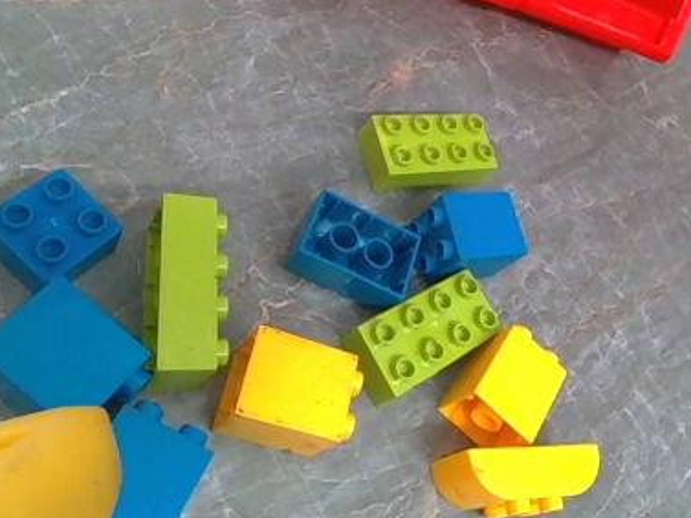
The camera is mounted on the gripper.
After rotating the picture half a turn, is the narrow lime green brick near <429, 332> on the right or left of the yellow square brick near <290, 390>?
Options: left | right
left
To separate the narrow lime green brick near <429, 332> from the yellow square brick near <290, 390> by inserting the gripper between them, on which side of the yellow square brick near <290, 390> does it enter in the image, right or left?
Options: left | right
right
